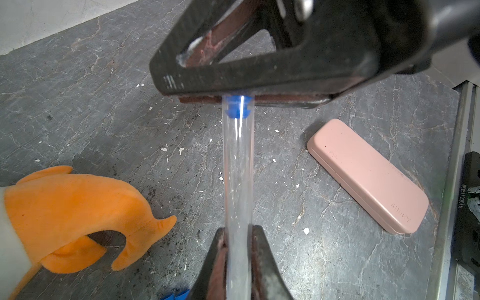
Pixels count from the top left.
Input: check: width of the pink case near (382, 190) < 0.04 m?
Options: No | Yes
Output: No
